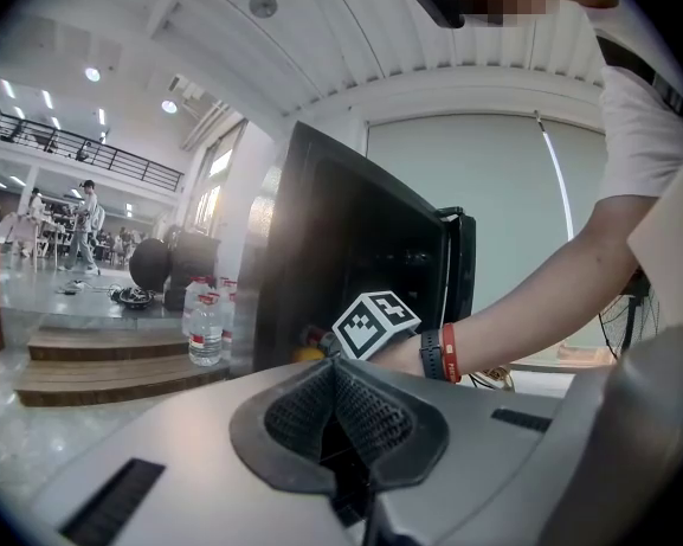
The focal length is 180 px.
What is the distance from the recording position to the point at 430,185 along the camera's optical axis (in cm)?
143.6

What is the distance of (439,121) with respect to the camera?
55.69 inches

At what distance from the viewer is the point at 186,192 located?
4.696 meters

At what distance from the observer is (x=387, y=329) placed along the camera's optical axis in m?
0.181

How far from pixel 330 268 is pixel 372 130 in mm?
2066

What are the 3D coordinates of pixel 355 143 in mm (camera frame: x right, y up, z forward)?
(156, 1312, 1588)

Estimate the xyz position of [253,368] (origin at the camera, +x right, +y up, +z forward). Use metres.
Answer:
(-0.090, -0.101, 0.161)

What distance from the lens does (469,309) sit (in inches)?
13.57

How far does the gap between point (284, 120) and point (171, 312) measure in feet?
9.508

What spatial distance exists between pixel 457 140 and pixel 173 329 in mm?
3272

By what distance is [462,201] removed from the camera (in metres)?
1.305

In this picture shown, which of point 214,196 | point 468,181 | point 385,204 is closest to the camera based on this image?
point 385,204

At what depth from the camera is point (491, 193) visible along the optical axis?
1189 mm

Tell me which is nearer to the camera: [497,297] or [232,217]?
[497,297]

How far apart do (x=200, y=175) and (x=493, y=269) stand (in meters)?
7.633

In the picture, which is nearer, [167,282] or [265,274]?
[265,274]

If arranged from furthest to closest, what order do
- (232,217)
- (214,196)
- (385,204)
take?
(214,196) → (232,217) → (385,204)

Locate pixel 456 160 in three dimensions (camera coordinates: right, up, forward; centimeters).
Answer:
(106.4, 102.8, 133.7)

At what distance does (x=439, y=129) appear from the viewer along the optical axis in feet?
4.634

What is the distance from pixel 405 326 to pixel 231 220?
2975mm

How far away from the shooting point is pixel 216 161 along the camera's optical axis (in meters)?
4.155

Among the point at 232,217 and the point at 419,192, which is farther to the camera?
the point at 232,217

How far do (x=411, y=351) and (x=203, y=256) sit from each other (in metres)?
2.375
